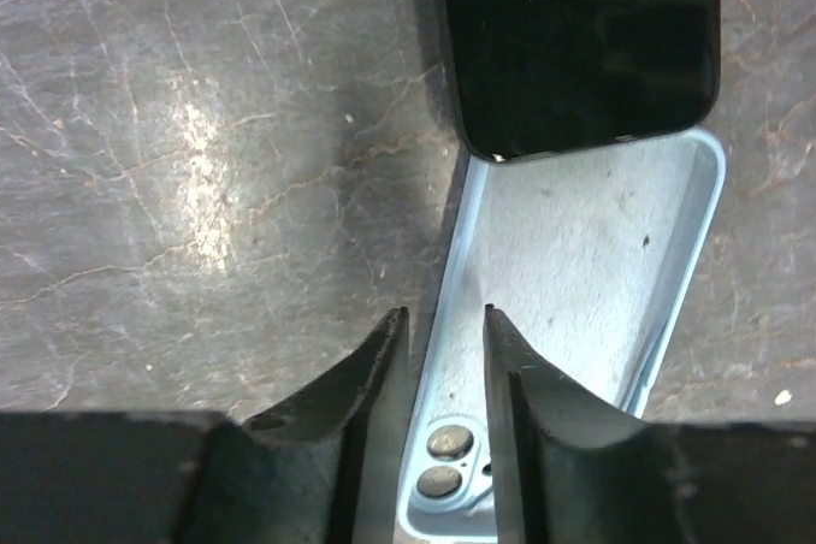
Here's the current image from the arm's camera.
Say whether the phone is less than 10 centimetres from the pincer tips.
a: No
b: Yes
-> b
